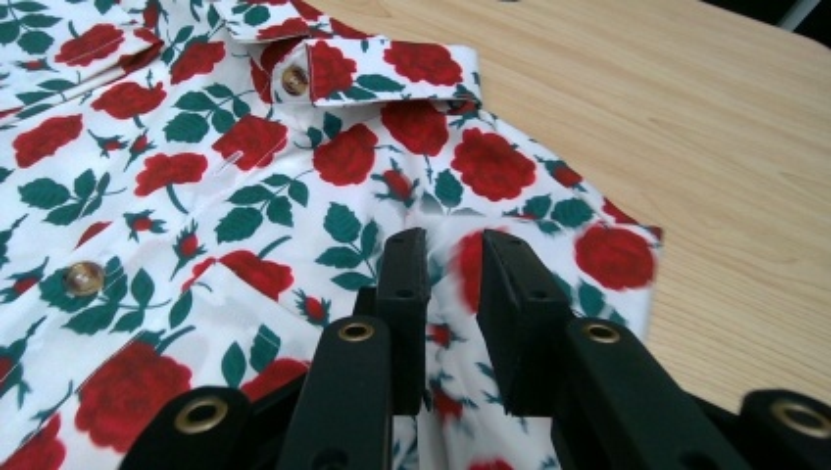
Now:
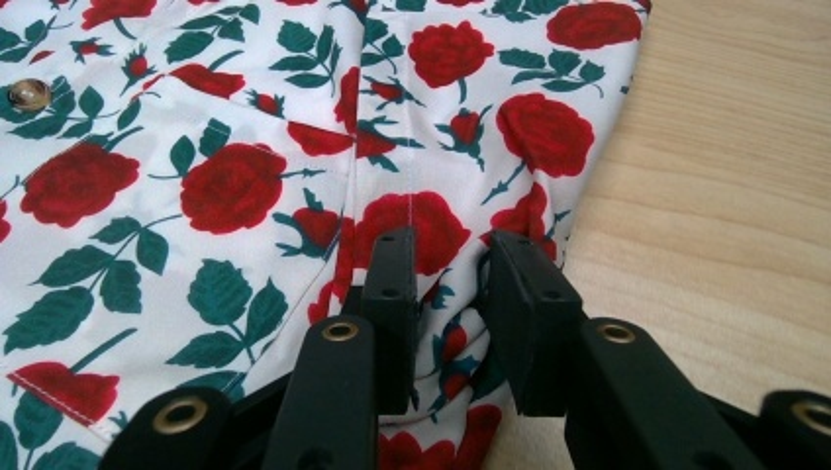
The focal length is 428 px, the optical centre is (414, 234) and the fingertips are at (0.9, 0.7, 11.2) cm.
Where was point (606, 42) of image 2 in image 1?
[627, 283]
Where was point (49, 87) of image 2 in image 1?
[103, 270]
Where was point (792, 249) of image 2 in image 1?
out of view
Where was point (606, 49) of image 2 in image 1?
[628, 295]
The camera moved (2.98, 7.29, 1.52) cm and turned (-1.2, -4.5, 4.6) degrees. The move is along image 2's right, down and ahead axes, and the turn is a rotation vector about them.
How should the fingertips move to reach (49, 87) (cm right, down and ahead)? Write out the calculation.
Match in image 1: (103, 270)
Lens distortion: small
With the camera's turn undone = (103, 270) rotated by (1.2, 4.5, -4.6) degrees = (155, 282)
Parallax in y = 282 − 87 = 195 px
Pixels from centre = 282 − 234 = 48 px
Depth = (focal length × move down − pixels from centre × move ahead) ÷ parallax = (428 × 7.29 − 48 × 1.52) ÷ 195 = (3120.12 − 72.96) ÷ 195 = 3047.16 ÷ 195 = 15.6 cm
Right of the camera ≈ -13.5 cm
Down from the camera ≈ -5.4 cm
Offset = (right, down, depth) − fingertips = (-13.5, -5.4, 15.6) − (0.9, 0.7, 11.2) = (-14.4, -6.1, 4.4) cm
If I closed now, would that point be between the fingertips? no
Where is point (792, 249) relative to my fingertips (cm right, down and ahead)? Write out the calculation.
Match in image 1: out of view, so can't triangulate
Depth ≈ 12.1 cm
Right of the camera = (x − centre x) × depth ÷ focal length = (792 − 414) × 12.1 ÷ 428 = 10.7 cm
Down from the camera = (y − centre y) × depth ÷ focal length = (249 − 234) × 12.1 ÷ 428 = 0.4 cm
Offset = (right, down, depth) − fingertips = (10.7, 0.4, 12.1) − (0.9, 0.7, 11.2) = (9.8, -0.3, 0.9) cm
If I closed now, would that point be between the fingertips? no
